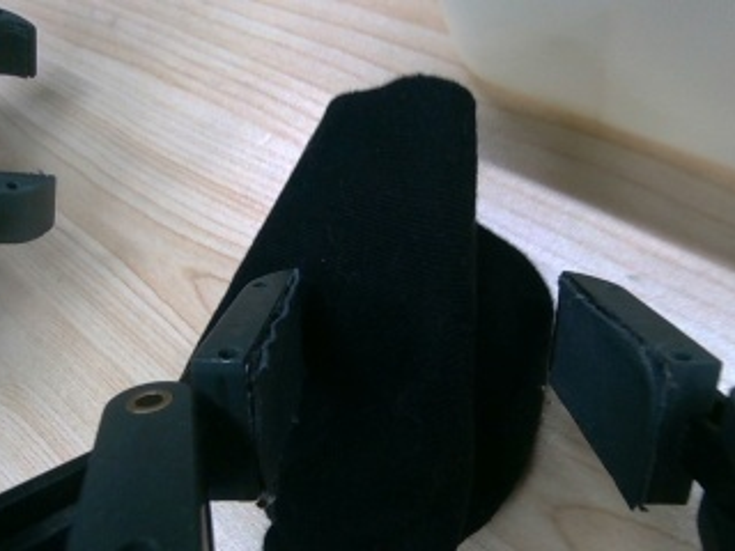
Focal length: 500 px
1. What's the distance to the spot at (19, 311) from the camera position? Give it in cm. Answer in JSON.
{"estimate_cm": 19.3}
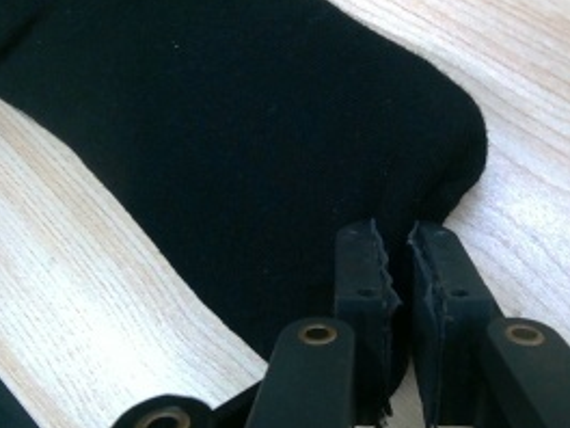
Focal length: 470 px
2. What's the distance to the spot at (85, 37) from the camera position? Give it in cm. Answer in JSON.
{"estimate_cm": 15.5}
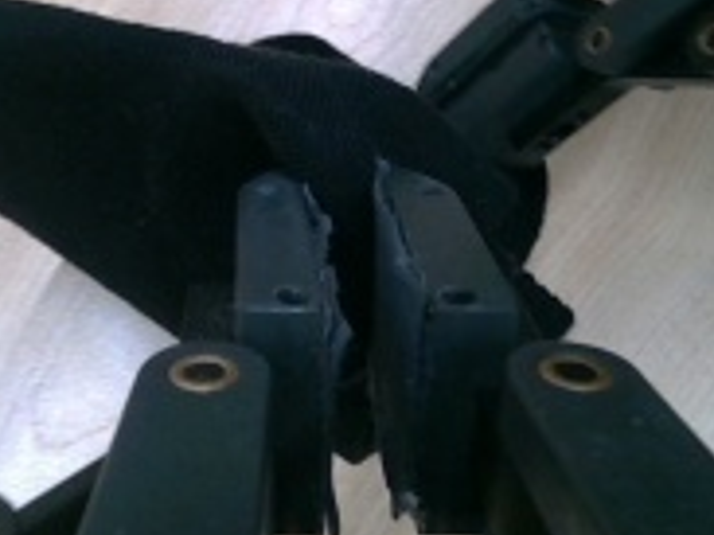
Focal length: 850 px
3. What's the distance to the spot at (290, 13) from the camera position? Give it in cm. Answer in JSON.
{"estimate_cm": 20.5}
